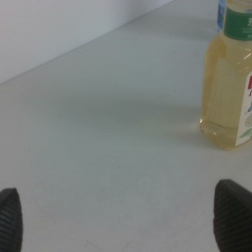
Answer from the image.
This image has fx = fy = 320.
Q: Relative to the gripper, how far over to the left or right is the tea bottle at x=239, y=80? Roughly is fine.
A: Around 12 centimeters right.
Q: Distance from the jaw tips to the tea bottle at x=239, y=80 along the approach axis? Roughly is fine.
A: Roughly 19 centimeters ahead of the tips.
